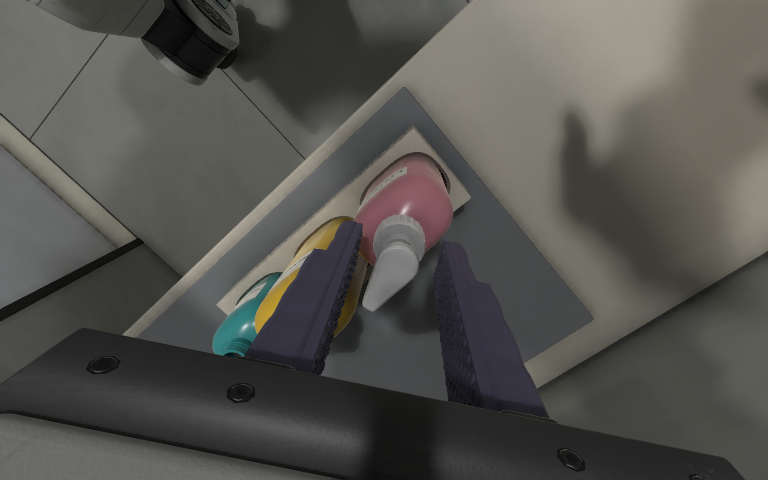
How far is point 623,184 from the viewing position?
0.356 m

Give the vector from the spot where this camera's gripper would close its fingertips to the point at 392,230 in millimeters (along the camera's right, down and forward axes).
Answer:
(-3, -12, 3)

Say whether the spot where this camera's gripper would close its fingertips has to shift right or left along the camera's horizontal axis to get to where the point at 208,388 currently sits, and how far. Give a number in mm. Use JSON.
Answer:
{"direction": "left", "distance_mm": 38}

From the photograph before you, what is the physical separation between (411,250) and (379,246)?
0.097 feet

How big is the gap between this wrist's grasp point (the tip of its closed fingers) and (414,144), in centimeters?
13.0

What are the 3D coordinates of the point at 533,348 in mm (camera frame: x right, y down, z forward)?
(154, 112, 409)

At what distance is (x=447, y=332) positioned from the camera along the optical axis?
14.7 cm

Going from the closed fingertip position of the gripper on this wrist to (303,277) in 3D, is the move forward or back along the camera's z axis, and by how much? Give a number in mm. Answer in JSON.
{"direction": "back", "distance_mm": 72}

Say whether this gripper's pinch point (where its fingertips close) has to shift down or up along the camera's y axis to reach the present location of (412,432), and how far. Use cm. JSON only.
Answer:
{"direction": "down", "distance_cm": 2.6}

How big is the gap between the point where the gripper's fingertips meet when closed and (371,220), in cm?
3.8

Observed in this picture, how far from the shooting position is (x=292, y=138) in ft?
3.782

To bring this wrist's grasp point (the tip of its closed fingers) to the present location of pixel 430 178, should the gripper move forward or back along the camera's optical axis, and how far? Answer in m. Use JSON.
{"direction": "forward", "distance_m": 0.037}

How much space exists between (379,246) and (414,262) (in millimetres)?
31

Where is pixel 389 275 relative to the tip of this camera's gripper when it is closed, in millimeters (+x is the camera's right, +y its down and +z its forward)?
(-5, 11, -15)

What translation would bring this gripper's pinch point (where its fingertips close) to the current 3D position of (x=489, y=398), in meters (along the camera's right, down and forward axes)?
(0.018, 0.032, -0.111)

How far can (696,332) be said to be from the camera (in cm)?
36.0

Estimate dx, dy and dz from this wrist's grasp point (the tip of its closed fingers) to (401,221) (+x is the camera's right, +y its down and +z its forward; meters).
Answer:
(0.002, -0.017, 0.004)

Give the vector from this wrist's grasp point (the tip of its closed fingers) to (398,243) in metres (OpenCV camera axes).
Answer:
(-0.001, -0.005, -0.017)

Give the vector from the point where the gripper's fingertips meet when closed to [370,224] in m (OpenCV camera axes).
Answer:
(-0.016, -0.016, 0.030)

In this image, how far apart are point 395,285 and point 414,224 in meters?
0.038
